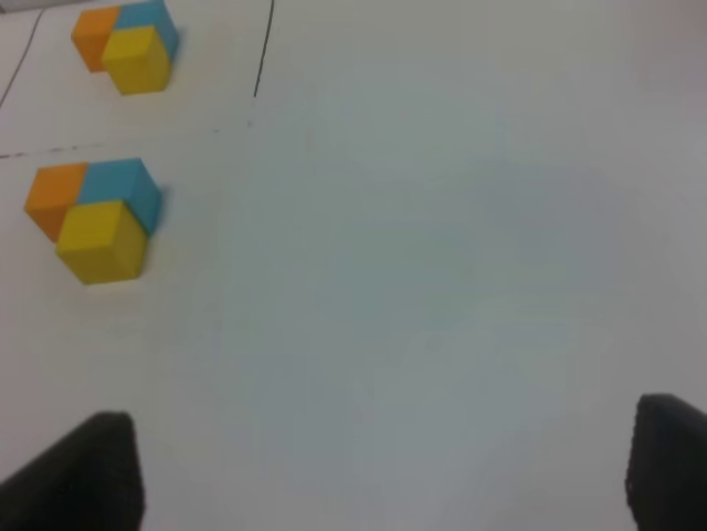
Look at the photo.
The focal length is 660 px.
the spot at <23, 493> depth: 8.9 cm
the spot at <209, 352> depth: 40.6 cm
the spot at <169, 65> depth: 58.2 cm
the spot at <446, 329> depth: 38.9 cm
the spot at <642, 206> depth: 42.2 cm
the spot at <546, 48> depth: 53.0 cm
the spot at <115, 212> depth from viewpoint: 43.5 cm
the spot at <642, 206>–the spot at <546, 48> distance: 17.5 cm
